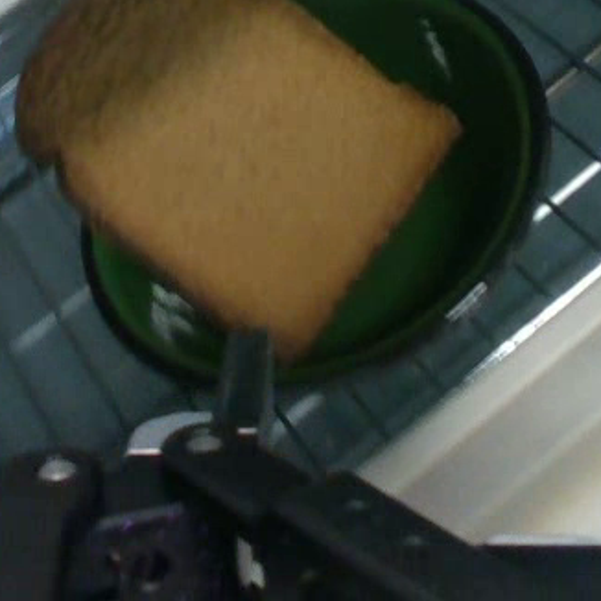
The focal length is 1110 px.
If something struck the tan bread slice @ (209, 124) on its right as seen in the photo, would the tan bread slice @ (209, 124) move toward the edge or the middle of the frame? the edge
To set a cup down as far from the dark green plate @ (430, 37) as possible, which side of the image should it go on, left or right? left
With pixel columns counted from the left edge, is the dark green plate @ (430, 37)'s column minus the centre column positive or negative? positive
